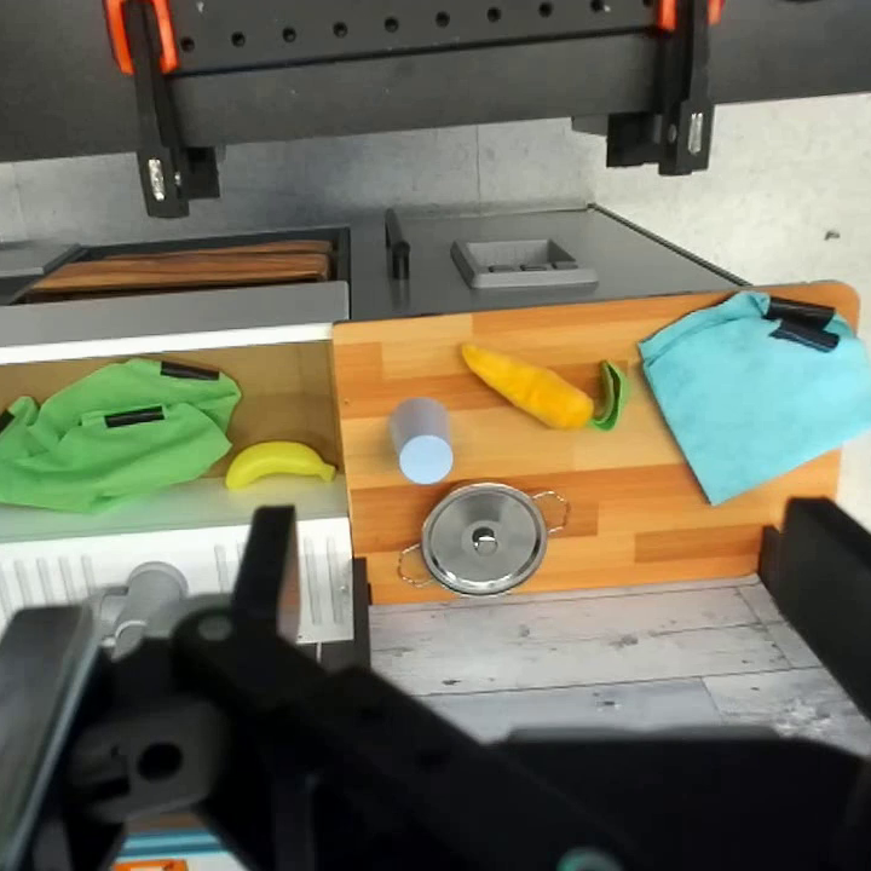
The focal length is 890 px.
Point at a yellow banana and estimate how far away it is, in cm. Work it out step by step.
Position in the image: (280, 463)
Edges: (227, 468), (323, 458)
Size in the image = √((323 − 227)² + (468 − 458)²) = 97 px
True size ≈ 8.7 cm
Distance from the camera = focal length × true size / size in the image = 890 × 8.7 / 97 = 79.8 cm
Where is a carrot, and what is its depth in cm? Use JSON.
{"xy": [531, 387], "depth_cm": 65.9}
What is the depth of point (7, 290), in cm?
98.3
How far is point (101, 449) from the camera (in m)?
0.774
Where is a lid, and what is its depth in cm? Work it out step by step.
Position in the image: (511, 542)
Edges: (432, 510), (536, 568)
Size in the image = √((536 − 432)² + (568 − 510)²) = 119 px
True size ≈ 9.4 cm
Distance from the camera = focal length × true size / size in the image = 890 × 9.4 / 119 = 70.3 cm
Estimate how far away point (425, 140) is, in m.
1.181
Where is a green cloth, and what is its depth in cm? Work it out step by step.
Position in the image: (108, 442)
Edges: (86, 375), (122, 499)
Size in the image = √((122 − 86)² + (499 − 375)²) = 129 px
True size ≈ 11.2 cm
Distance from the camera = focal length × true size / size in the image = 890 × 11.2 / 129 = 77.3 cm
